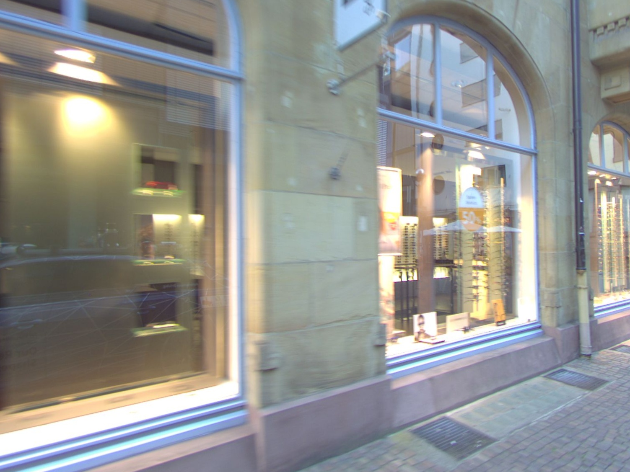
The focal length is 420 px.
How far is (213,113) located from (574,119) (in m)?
4.52

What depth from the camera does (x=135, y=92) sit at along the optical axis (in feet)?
8.93

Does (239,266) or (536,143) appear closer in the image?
(239,266)

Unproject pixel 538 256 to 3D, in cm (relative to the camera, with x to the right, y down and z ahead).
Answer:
(276, 24, 497)

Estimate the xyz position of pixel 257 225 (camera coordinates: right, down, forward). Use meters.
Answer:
(-0.36, -0.07, 2.69)

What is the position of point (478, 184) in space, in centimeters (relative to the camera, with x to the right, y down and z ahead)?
(186, -57, 461)

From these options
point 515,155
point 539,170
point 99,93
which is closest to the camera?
point 99,93

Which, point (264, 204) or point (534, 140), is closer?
point (264, 204)

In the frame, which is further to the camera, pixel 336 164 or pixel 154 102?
pixel 336 164

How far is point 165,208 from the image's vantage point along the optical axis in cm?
284

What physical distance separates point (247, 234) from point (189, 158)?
25.8 inches

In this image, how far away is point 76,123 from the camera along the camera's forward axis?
2576 mm

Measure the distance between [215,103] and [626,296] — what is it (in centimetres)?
737

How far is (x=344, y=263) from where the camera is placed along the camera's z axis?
300cm

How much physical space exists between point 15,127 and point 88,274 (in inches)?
34.6

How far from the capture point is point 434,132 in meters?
4.11

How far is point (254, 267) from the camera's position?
8.88 ft

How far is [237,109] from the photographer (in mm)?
2778

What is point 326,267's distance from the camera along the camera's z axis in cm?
291

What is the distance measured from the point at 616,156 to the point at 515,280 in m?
5.59

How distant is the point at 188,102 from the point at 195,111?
0.09 m

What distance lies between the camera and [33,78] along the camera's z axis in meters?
2.48

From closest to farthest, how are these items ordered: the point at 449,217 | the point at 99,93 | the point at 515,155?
the point at 99,93, the point at 515,155, the point at 449,217
